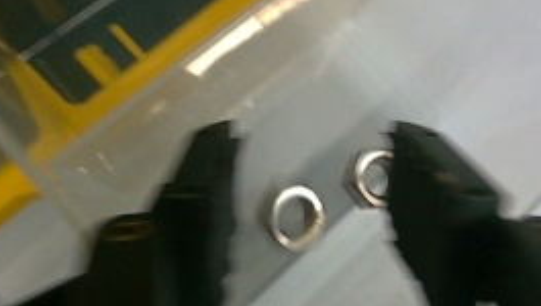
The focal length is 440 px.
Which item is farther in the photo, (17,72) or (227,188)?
(17,72)

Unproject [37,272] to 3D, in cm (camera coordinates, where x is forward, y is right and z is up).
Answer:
(17.1, -8.9, -4.6)

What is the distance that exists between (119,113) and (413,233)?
0.120 meters

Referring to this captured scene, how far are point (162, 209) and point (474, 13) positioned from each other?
192mm

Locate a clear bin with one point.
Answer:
(470, 90)

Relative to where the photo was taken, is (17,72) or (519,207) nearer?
(17,72)

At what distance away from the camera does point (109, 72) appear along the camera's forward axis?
0.167m

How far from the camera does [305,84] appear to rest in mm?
195

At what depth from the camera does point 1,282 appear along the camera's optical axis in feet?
0.554

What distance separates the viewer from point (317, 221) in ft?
0.595

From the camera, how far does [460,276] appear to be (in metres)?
0.077

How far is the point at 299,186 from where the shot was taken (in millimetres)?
182

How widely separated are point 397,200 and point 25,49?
14.2cm

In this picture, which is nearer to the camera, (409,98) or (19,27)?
(19,27)

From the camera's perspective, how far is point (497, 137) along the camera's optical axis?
0.647 ft

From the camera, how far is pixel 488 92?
0.202m

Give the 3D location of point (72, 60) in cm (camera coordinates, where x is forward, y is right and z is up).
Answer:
(16.5, -7.4, 3.5)

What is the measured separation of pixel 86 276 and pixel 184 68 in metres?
0.124
